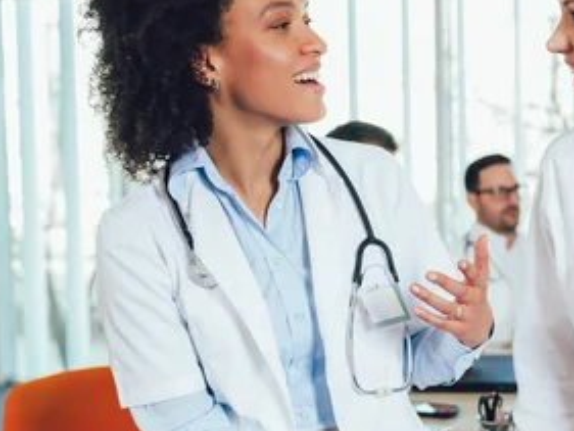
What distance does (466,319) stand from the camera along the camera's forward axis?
155 cm

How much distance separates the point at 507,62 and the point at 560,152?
14.7 ft

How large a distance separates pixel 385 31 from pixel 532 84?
3.03ft

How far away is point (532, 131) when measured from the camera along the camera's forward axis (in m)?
5.84

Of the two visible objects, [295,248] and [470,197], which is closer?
[295,248]

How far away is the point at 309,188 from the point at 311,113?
0.40ft

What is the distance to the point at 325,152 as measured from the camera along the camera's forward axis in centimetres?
176

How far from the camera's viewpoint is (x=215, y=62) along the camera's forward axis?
1.77 metres

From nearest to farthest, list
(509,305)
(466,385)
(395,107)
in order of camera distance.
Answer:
(466,385) → (509,305) → (395,107)

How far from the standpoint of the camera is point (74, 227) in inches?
275

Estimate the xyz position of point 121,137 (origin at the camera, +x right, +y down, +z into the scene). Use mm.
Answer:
(-281, -133, 1871)

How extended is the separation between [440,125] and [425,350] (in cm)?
444

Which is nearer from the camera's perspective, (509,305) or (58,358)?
(509,305)

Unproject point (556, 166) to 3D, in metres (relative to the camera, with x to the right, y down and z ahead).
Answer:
(0.39, -0.07, 1.53)

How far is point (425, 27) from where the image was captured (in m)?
6.06

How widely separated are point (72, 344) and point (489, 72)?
3.19 meters

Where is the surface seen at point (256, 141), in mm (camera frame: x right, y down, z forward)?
(-49, -121, 1773)

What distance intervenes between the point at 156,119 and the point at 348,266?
1.36 ft

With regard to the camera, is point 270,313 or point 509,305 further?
point 509,305

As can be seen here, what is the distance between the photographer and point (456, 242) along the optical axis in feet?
20.4

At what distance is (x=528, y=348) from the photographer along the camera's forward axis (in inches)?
61.2

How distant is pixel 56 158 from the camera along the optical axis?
7.03m

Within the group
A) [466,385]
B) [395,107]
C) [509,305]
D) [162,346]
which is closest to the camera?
[162,346]
